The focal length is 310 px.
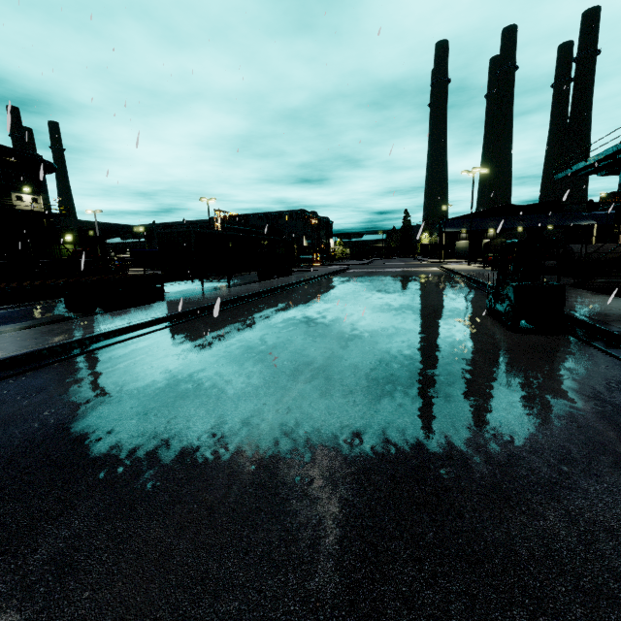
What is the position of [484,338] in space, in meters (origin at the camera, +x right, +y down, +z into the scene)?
(4.02, 0.64, 7.17)

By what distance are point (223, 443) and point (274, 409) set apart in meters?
0.87

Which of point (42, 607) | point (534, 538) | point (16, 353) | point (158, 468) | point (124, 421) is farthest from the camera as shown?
point (16, 353)

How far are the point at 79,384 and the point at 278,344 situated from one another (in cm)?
377

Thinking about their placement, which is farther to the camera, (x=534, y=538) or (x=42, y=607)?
(x=534, y=538)

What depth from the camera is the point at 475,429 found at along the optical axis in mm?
3539

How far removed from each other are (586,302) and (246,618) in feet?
40.2

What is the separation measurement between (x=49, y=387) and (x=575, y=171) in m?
33.2

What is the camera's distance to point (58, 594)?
1930 millimetres

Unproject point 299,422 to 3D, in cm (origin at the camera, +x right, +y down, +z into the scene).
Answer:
(-14, 138, 382)

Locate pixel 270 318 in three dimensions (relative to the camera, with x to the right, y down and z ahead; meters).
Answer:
(-1.34, 0.27, 10.34)

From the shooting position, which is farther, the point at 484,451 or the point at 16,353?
the point at 16,353

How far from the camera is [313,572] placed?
6.57 feet

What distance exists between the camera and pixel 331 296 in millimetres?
15352

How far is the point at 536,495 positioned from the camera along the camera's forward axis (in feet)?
8.41

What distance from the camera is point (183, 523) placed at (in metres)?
2.41

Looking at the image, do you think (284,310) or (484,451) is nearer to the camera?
(484,451)

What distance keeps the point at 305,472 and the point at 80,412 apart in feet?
11.1

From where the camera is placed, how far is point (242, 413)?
13.4 ft

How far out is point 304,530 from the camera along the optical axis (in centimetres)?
232

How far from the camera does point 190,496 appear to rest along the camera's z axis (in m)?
2.69

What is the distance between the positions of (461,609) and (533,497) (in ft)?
4.12

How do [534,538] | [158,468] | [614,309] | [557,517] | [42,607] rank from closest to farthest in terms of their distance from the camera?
[42,607], [534,538], [557,517], [158,468], [614,309]
